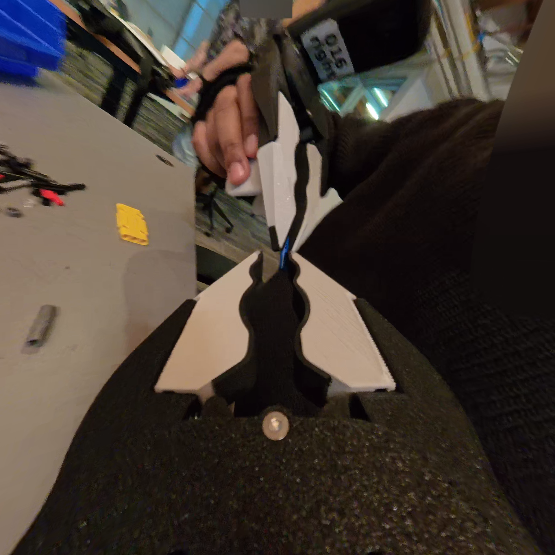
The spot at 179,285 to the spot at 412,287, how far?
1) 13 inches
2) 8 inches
2) 8 inches
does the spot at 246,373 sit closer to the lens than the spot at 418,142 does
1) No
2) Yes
2) Yes
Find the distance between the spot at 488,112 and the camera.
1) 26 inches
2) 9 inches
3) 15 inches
2) 9 inches
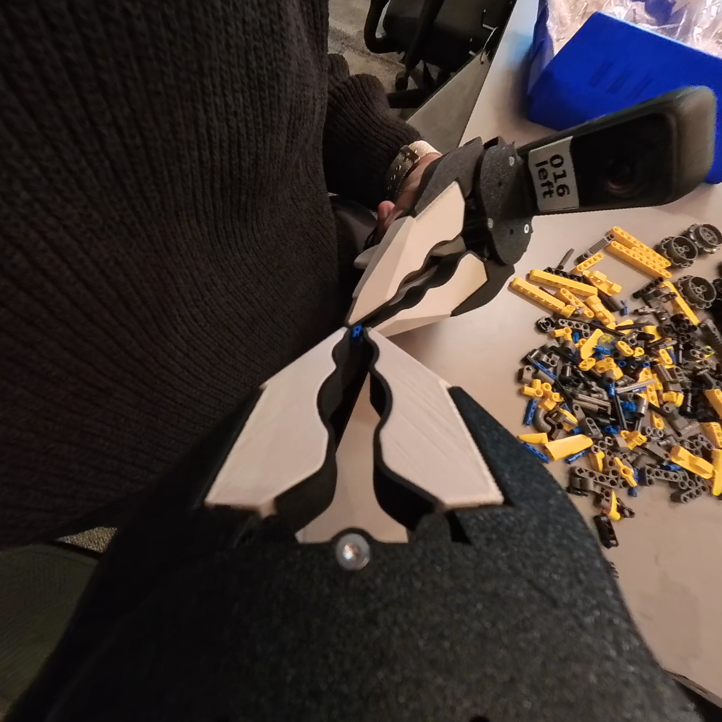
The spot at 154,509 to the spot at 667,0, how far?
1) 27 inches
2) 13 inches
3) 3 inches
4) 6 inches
1) 27 inches
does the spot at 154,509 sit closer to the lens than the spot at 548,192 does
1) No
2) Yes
2) Yes
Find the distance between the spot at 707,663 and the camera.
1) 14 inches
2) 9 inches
2) 9 inches
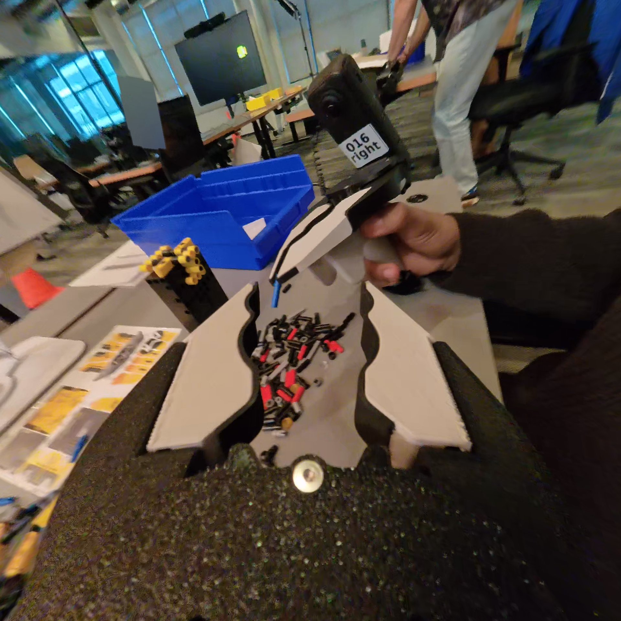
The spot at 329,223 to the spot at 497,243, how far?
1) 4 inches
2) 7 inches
2) 7 inches
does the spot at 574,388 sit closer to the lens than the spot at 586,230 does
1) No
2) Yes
2) Yes
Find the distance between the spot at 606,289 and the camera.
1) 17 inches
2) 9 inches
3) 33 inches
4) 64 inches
2) 9 inches
